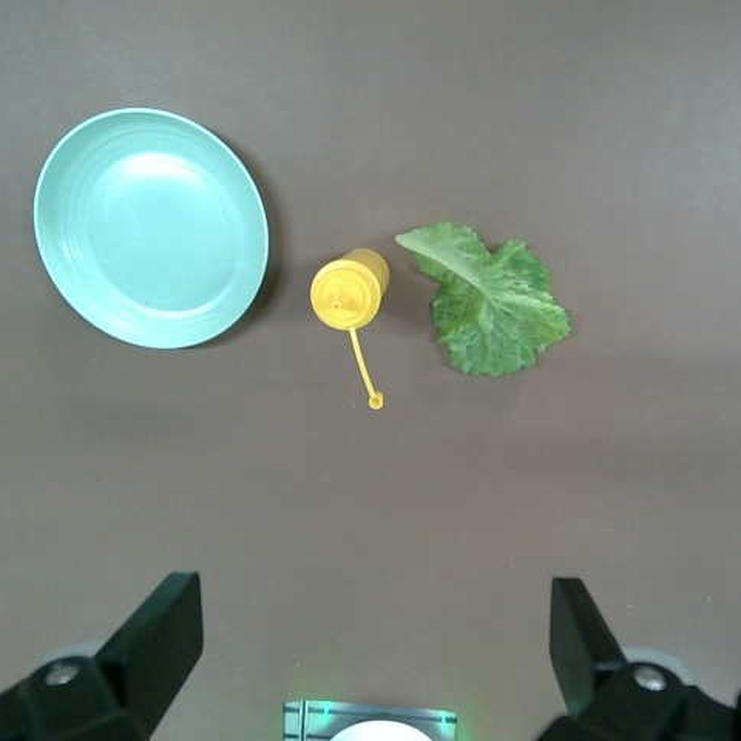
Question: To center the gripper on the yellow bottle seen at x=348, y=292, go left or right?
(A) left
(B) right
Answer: A

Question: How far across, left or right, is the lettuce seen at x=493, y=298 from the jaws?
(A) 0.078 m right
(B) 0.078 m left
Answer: A

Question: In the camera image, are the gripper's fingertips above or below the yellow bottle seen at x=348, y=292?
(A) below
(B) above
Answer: A

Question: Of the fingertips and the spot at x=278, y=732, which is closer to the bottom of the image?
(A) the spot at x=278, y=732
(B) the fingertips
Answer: A

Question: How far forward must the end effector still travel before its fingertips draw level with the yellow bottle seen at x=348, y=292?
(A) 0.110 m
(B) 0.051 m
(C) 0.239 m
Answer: C

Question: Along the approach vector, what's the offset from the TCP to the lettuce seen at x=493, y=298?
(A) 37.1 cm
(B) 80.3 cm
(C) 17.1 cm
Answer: A

